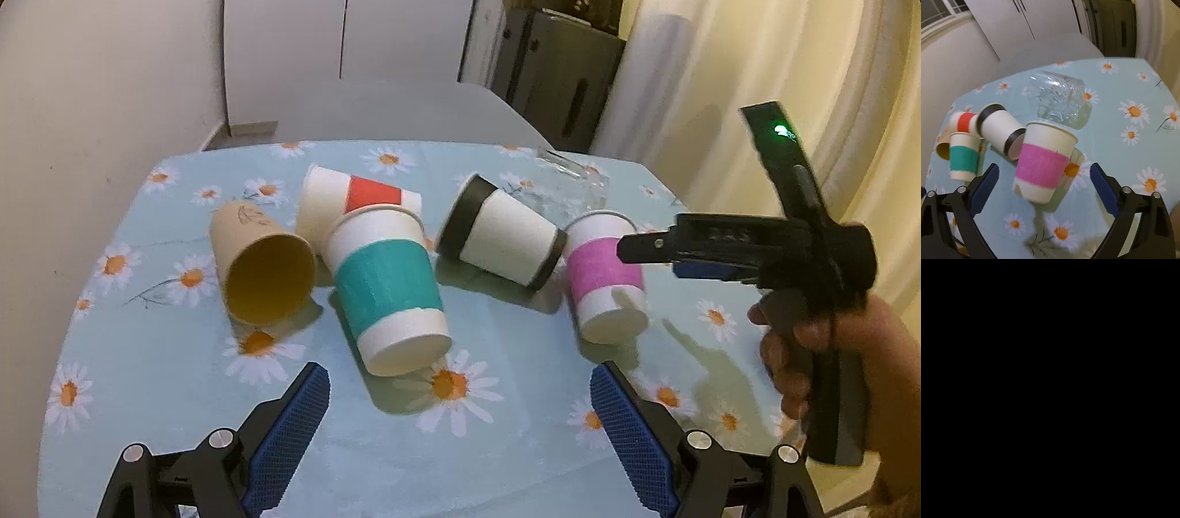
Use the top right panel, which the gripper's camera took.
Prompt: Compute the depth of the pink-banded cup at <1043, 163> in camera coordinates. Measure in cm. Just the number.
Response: 13.2

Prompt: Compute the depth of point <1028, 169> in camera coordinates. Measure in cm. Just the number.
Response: 13.2

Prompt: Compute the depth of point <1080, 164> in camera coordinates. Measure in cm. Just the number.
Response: 17.5

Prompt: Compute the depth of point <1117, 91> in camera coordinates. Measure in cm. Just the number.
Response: 22.4

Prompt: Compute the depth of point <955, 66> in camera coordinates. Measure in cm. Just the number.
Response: 67.4

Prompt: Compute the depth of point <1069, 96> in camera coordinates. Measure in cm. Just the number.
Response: 18.7

